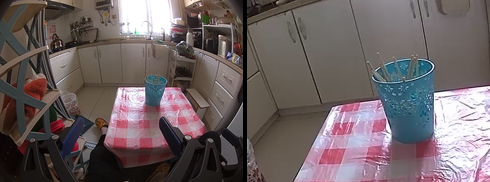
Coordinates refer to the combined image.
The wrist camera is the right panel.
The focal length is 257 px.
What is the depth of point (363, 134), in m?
0.640
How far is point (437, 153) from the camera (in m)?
0.515
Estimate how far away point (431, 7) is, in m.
1.237
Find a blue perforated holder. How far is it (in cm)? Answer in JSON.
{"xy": [406, 102], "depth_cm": 50.6}
